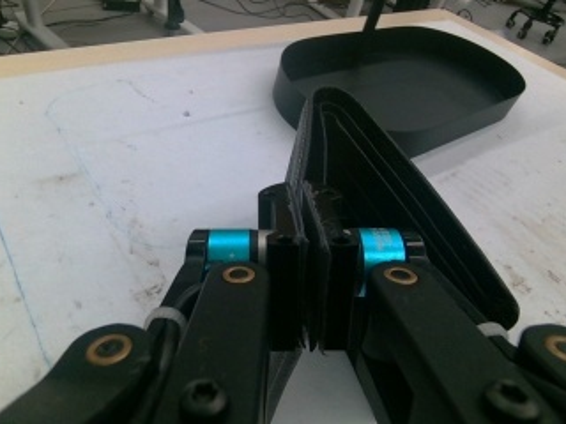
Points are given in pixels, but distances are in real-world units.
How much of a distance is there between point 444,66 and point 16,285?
0.49m

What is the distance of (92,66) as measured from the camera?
1.051ft

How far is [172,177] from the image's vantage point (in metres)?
0.25

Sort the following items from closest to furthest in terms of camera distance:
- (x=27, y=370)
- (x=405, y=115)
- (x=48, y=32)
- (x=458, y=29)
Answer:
(x=27, y=370) < (x=405, y=115) < (x=458, y=29) < (x=48, y=32)

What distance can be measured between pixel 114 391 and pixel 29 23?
6.079ft

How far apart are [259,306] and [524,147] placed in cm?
39.8

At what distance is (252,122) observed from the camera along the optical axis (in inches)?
12.23

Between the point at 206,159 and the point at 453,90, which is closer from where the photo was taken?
the point at 206,159

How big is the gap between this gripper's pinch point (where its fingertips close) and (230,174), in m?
0.16

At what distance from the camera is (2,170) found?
0.22 meters

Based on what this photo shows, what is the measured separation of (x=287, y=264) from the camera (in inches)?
3.40

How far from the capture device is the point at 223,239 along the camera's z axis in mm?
90

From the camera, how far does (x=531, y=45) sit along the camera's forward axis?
2.71 m

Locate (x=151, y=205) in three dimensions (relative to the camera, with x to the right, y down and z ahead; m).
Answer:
(-0.080, -0.004, 0.229)

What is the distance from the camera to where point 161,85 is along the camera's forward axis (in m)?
0.32

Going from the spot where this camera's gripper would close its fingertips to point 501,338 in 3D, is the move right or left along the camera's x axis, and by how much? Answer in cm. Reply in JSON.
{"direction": "right", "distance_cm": 3.4}

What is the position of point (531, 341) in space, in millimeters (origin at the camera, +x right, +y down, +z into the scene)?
(38, 20, 61)

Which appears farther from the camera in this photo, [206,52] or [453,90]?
[453,90]

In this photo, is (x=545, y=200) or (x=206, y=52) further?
(x=206, y=52)

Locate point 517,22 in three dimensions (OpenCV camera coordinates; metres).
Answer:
(1.785, -1.453, 3.012)

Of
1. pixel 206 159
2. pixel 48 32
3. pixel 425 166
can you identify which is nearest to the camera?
pixel 206 159

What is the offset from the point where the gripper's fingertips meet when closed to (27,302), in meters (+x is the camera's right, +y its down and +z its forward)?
(-0.123, 0.035, 0.059)

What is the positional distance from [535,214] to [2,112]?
15.81 inches

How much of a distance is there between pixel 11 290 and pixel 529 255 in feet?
1.03

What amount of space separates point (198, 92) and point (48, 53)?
0.14 m

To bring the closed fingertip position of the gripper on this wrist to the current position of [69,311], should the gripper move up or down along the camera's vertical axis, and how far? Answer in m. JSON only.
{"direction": "down", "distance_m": 0.040}

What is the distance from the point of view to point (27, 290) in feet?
0.58
